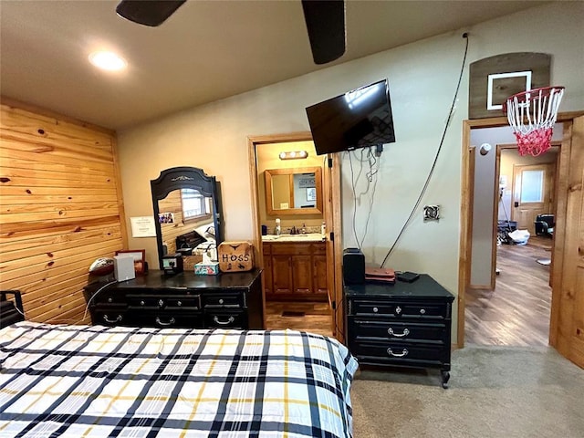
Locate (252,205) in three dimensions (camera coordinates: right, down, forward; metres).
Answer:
(-0.40, -0.13, 2.60)

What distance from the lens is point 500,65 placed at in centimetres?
215

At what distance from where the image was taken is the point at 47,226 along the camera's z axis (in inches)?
80.4

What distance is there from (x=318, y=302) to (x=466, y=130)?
8.61 ft

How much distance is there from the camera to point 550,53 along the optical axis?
82.3 inches

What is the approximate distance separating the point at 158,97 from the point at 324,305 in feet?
9.92

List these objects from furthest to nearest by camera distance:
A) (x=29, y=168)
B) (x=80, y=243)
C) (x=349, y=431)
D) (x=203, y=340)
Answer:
(x=80, y=243), (x=29, y=168), (x=203, y=340), (x=349, y=431)

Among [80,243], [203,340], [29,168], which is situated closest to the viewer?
[203,340]

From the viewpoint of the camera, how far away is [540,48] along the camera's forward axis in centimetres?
210

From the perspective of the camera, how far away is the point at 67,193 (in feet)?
7.18

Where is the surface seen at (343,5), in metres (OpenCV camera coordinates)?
(0.17, -0.71, 0.86)

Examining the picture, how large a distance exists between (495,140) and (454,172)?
2228 millimetres

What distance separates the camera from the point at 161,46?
1.58 meters

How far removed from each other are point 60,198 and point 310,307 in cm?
290

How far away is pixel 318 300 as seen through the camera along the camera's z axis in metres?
3.62

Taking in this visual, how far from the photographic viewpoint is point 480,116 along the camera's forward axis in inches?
87.4

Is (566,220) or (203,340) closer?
(203,340)

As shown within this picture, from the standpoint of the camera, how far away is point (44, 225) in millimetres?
2012

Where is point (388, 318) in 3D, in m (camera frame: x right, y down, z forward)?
(0.75, 0.78, 2.02)

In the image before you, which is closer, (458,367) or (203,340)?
(203,340)

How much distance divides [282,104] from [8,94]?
2.00m

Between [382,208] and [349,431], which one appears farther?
[382,208]

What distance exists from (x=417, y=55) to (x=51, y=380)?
3217 millimetres
